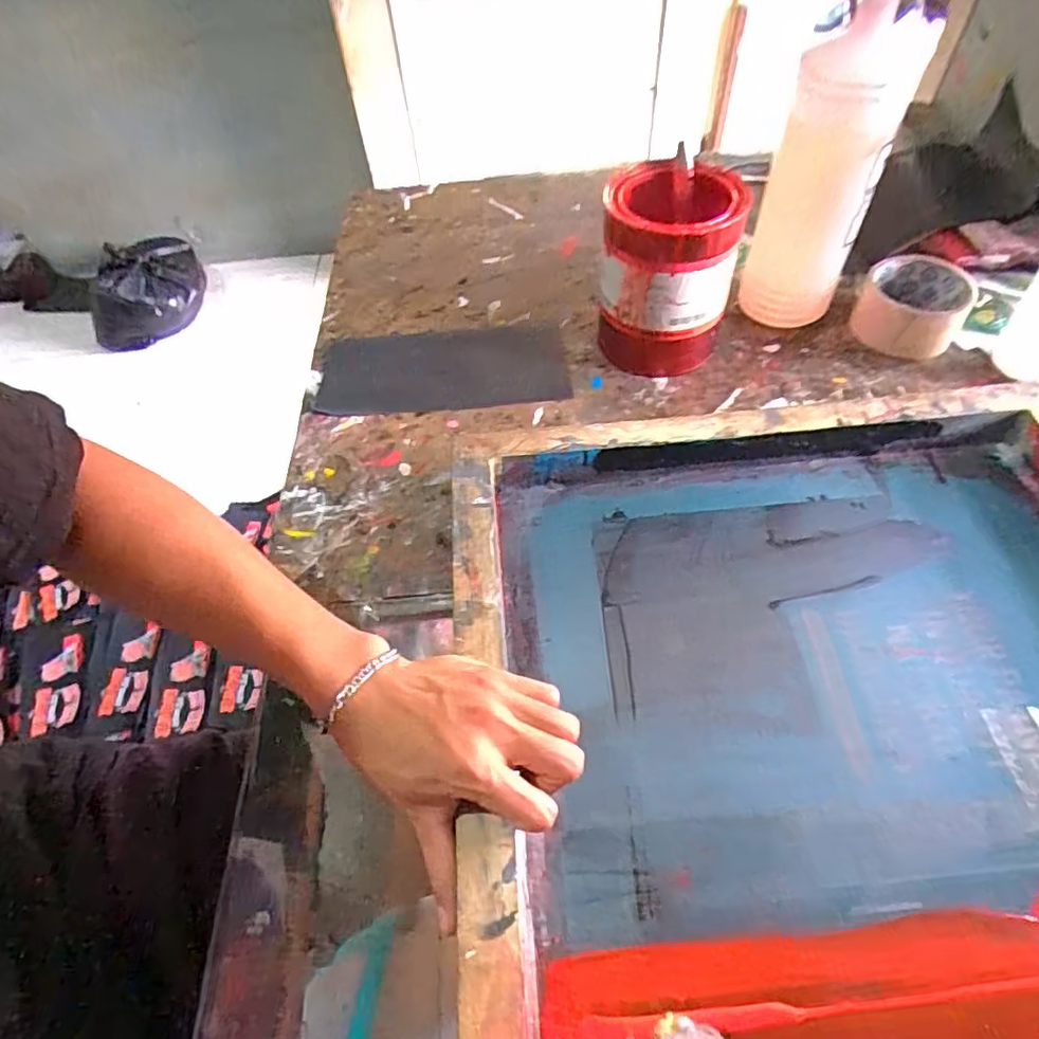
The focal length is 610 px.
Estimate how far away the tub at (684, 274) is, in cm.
52.2
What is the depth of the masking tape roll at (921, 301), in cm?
53.8
